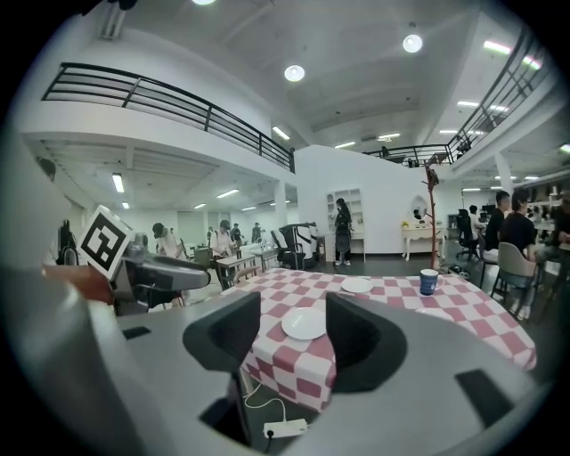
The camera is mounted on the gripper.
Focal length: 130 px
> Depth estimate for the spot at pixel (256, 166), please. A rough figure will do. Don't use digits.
two hundred ninety-six centimetres
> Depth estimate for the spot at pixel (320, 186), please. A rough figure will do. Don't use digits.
three hundred ninety-seven centimetres
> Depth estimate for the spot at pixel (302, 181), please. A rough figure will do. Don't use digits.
four hundred thirty-one centimetres
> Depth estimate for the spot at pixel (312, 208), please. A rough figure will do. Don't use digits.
four hundred thirteen centimetres
